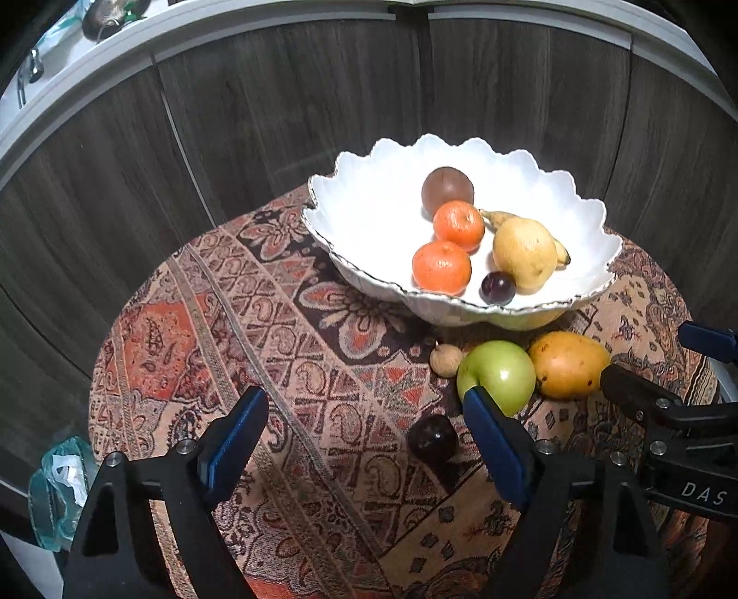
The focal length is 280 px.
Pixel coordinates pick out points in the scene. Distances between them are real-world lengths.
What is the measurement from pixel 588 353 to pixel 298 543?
212mm

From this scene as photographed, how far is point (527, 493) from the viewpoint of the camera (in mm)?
54

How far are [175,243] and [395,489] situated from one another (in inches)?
17.21

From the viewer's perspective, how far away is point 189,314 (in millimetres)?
240

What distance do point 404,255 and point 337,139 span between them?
31.0 centimetres

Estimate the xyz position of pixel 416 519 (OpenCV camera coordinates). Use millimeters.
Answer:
(29, 116, 126)

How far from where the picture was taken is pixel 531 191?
0.266 metres

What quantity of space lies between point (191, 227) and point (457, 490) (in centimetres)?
46.0

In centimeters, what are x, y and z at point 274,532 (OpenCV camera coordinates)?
(-5.3, 12.8, 12.3)

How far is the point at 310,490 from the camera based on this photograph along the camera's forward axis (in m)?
0.142

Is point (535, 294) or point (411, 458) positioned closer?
point (411, 458)

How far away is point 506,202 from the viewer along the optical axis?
0.928 feet

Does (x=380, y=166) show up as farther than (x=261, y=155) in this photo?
No

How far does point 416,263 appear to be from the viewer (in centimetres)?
20.5

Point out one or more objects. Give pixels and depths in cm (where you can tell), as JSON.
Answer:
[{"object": "patterned cloth", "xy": [286, 332], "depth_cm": 21.9}, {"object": "crumpled teal plastic bag", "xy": [58, 493]}]

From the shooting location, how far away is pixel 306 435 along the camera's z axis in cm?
16.5

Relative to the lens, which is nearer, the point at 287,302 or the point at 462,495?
the point at 462,495

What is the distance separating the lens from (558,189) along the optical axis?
0.238 meters
